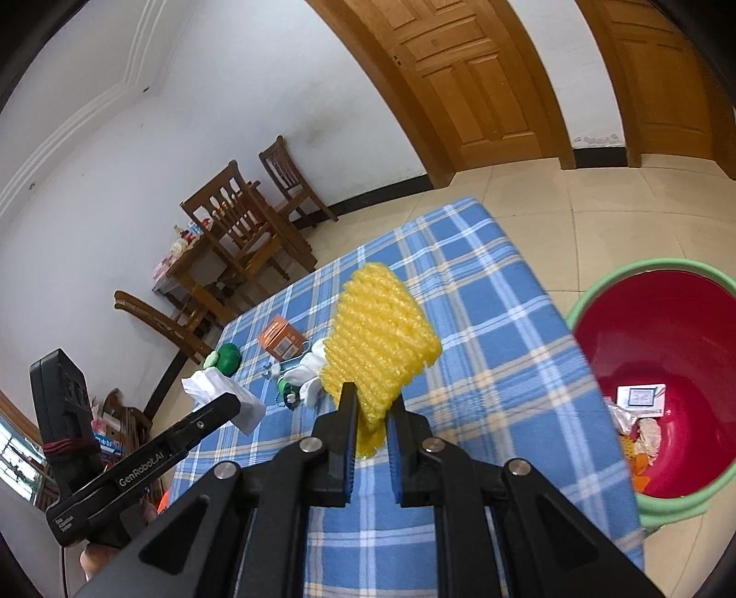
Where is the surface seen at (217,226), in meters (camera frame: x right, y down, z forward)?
(-0.815, -0.507, 1.310)

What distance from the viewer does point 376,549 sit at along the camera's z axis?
0.489 ft

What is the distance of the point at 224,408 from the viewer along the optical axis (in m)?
0.17

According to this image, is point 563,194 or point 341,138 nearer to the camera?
point 563,194

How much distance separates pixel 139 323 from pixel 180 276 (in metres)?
1.40

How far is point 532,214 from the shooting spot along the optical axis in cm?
109.6

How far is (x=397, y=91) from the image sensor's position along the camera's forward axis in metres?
1.30

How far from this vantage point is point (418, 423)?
0.300 ft

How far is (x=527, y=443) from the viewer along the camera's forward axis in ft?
0.48

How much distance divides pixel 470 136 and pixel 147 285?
2928mm

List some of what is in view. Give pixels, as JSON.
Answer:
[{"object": "yellow foam net", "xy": [382, 322]}, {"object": "red bin", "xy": [663, 396]}]

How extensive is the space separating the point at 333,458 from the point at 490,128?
1.98 meters

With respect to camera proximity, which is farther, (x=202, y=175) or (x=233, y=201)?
(x=202, y=175)

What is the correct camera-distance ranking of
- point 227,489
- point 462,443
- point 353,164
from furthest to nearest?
point 353,164, point 462,443, point 227,489

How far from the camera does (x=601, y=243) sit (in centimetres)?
78.6

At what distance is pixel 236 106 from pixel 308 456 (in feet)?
8.93

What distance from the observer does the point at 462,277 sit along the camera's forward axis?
11.07 inches

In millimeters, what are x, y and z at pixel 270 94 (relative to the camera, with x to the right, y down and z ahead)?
(-754, -1727, 1550)
